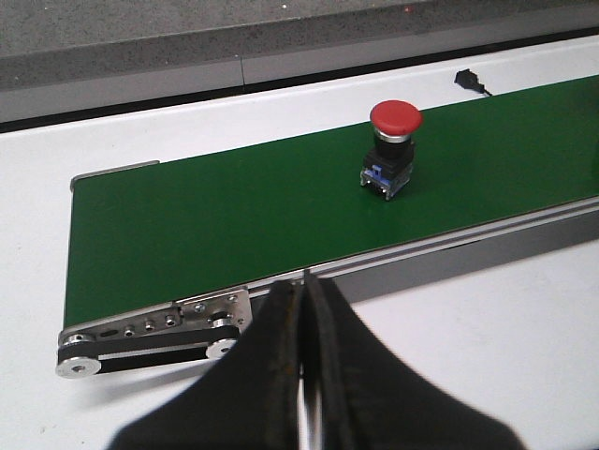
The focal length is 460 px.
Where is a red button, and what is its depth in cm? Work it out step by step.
Pixel: (396, 117)
Edges: (371, 118), (421, 118)
Apparent span = 421 − 371 = 50 px
True span ≈ 3.6 cm
Distance = focal length × true span / apparent span = 460 × 3.6 / 50 = 33.1 cm
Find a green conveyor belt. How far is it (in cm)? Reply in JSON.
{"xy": [167, 232], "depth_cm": 37.6}
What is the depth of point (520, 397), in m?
0.353
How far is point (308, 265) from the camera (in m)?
0.352
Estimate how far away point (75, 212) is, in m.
0.392
